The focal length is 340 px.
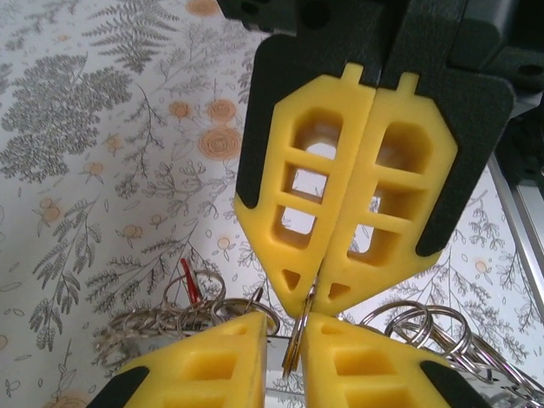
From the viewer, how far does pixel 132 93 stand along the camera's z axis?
12.75 inches

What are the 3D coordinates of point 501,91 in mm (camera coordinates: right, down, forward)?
(43, -21, 63)

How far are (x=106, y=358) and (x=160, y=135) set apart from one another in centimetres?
18.1

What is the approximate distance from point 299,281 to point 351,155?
0.113 ft

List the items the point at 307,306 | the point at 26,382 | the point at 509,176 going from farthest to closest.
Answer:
the point at 509,176, the point at 26,382, the point at 307,306

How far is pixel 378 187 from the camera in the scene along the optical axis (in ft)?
0.26

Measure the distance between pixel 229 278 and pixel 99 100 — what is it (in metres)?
0.21

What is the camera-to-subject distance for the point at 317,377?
0.202ft

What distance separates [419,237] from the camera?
0.250ft

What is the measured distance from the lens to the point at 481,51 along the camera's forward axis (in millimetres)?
61

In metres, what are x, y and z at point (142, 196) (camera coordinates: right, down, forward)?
(-0.102, -0.006, 0.267)

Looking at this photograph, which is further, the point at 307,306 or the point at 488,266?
the point at 488,266

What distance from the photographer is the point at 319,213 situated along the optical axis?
0.257 feet

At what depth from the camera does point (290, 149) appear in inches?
2.96

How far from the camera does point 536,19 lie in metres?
0.08

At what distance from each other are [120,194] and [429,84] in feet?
0.82

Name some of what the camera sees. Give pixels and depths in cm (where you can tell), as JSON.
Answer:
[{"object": "keyring", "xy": [298, 338]}, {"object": "red key", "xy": [189, 279], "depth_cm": 23.7}]

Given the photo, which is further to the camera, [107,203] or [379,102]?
[107,203]
